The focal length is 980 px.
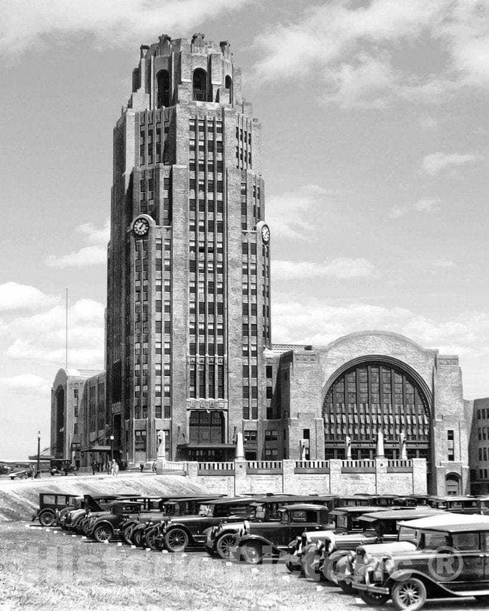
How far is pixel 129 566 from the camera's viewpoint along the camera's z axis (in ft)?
121

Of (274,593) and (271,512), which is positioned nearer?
(274,593)

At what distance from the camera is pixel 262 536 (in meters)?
39.3

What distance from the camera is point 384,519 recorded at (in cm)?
3488

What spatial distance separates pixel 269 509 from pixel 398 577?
14277mm

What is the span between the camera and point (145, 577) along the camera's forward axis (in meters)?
33.7

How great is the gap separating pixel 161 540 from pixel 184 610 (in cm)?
1508

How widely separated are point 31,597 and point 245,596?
21.3 ft

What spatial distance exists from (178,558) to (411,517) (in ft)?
34.4

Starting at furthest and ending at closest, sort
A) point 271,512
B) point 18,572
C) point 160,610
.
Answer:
point 271,512 → point 18,572 → point 160,610

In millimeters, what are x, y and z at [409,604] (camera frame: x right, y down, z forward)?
(4651, 8405, 27500)

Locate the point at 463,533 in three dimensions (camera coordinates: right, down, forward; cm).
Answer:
(640, 666, 2858)

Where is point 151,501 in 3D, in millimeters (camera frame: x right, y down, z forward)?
(-4861, 10204, 50969)

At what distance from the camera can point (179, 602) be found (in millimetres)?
29219

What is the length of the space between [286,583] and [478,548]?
7499 millimetres

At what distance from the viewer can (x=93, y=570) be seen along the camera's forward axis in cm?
3538

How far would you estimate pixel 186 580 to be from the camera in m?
33.4

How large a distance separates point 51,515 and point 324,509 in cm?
2441

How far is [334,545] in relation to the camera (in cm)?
3350

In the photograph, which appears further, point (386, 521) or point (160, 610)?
point (386, 521)

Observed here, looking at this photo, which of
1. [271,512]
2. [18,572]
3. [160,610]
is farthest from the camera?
[271,512]

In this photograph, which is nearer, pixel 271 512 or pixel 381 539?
pixel 381 539

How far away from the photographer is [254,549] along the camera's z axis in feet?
127
